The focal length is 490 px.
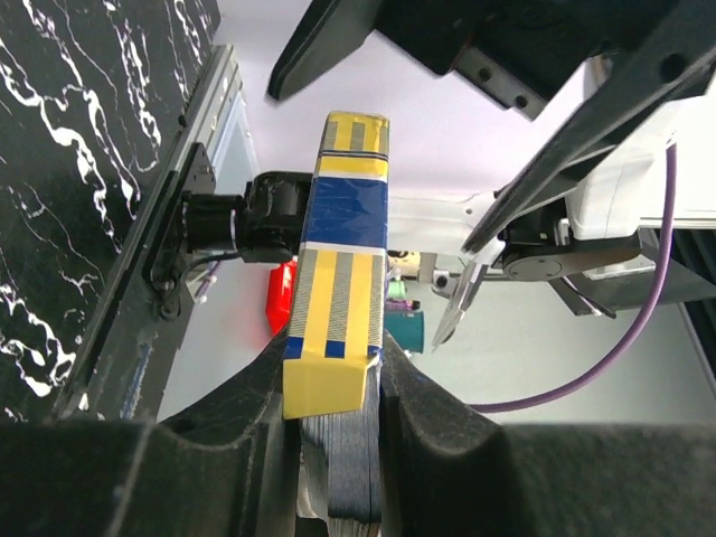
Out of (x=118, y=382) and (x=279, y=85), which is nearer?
(x=279, y=85)

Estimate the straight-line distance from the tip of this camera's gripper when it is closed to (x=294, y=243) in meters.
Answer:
0.337

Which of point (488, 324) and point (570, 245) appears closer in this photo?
point (570, 245)

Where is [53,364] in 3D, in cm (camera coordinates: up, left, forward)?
(-6.5, 20.5, 31.7)

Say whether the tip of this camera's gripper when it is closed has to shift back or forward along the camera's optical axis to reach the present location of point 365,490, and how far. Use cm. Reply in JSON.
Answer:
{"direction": "back", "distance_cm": 4.8}

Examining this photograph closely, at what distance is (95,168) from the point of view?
0.363 metres

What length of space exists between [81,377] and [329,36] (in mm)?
311

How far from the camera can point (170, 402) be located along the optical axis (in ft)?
1.644

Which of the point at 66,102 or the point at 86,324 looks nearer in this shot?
the point at 66,102

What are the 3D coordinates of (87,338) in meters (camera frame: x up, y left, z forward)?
(-0.053, 0.204, 0.356)

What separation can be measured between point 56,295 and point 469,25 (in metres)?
0.301

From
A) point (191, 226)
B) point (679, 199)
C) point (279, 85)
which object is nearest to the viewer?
point (279, 85)

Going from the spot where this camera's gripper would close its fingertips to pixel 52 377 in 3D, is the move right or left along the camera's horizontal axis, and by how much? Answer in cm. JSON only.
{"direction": "left", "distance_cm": 19.8}

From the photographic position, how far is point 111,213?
0.385m

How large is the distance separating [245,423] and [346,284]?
0.140 ft

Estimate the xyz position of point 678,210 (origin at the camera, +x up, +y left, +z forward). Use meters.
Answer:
(0.103, -0.574, 0.877)

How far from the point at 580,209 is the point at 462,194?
46.7cm

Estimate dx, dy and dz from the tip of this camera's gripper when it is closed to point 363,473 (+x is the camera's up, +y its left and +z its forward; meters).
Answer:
(-0.023, -0.008, -0.049)

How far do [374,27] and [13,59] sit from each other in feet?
0.725

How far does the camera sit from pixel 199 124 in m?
0.569

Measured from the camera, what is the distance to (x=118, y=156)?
0.394m

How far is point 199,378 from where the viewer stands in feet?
1.916

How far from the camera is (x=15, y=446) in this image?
0.031 m

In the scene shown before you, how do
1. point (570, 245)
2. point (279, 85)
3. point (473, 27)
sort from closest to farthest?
point (279, 85), point (473, 27), point (570, 245)

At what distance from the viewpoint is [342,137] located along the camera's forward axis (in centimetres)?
14.2

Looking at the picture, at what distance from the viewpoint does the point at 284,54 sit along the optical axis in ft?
0.533

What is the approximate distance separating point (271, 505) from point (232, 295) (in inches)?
25.56
